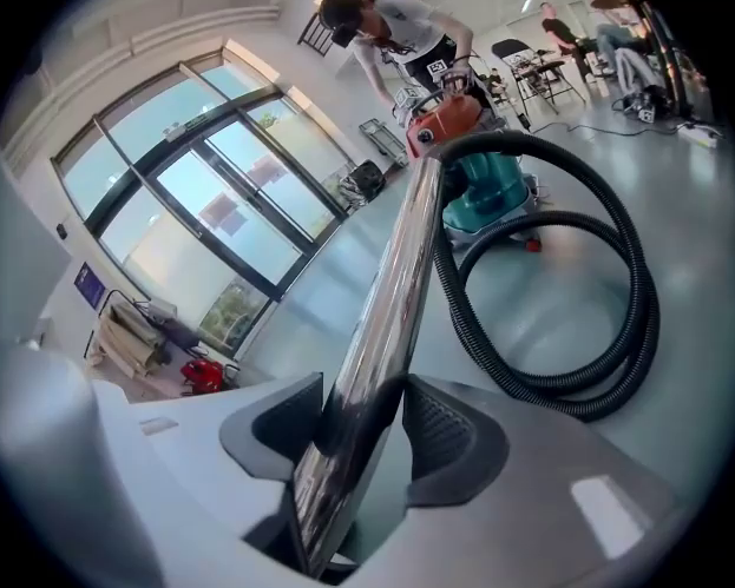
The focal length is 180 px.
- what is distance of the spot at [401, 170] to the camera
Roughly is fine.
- 102 inches
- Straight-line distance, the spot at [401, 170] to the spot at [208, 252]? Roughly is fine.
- 121 inches
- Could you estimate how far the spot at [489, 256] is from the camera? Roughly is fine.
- 19 inches
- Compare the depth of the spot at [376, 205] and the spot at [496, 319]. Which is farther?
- the spot at [376, 205]
